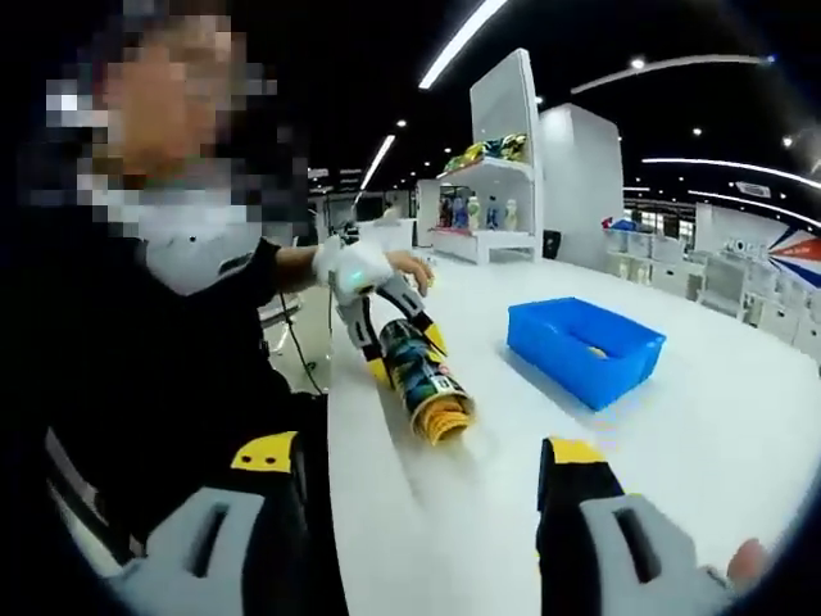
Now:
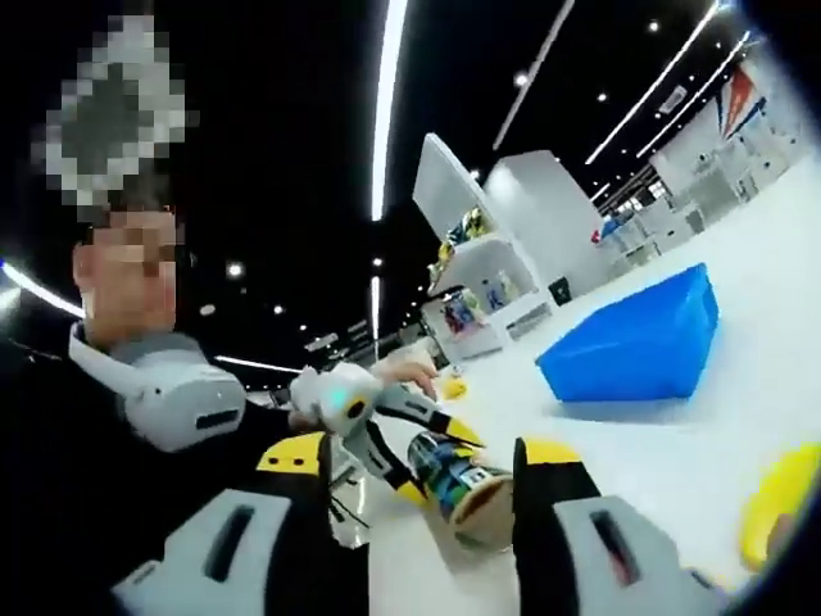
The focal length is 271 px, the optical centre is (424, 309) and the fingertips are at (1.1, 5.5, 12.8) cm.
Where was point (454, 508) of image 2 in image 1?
[420, 403]
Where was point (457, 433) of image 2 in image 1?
[432, 336]
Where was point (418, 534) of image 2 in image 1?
[373, 403]
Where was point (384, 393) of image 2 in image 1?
[389, 279]
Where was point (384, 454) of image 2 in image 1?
[368, 328]
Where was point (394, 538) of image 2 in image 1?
[351, 396]
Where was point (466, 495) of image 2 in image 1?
[432, 396]
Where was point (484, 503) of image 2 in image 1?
[444, 409]
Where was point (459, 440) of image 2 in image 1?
[430, 343]
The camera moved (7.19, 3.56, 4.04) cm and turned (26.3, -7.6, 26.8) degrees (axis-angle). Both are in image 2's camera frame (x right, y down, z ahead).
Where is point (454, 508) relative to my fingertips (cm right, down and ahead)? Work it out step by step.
Match in image 1: (420, 403)
Lens distortion: noticeable, but triangulation still works here
Without the rotation = (420, 403) rotated by (-26.3, 7.6, -26.8) degrees = (555, 560)
Parallax in x = 555 − 454 = 101 px
Pixels from centre = 555 − 424 = 131 px
Depth = (focal length × move right − pixels from centre × move ahead) ÷ parallax = (271 × 7.19 − 131 × 4.04) ÷ 101 = (1948.49 − 529.24) ÷ 101 = 1419.25 ÷ 101 = 14.1 cm
Right of the camera ≈ 2.0 cm
Down from the camera ≈ 13.0 cm
Offset = (right, down, depth) − fingertips = (2.0, 13.0, 14.1) − (1.1, 5.5, 12.8) = (0.9, 7.5, 1.3) cm
Between the fingers? no
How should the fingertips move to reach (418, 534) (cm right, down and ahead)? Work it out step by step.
Match in image 1: (373, 403)
Lens distortion: noticeable, but triangulation still works here
Without the rotation = (373, 403) rotated by (-26.3, 7.6, -26.8) degrees = (498, 588)
Parallax in x = 498 − 418 = 80 px
Pixels from centre = 498 − 424 = 74 px
Depth = (focal length × move right − pixels from centre × move ahead) ÷ parallax = (271 × 7.19 − 74 × 4.04) ÷ 80 = (1948.49 − 298.96) ÷ 80 = 1649.53 ÷ 80 = 20.6 cm
Right of the camera ≈ -0.6 cm
Down from the camera ≈ 23.0 cm
Offset = (right, down, depth) − fingertips = (-0.6, 23.0, 20.6) − (1.1, 5.5, 12.8) = (-1.7, 17.5, 7.8) cm
Between the fingers? no
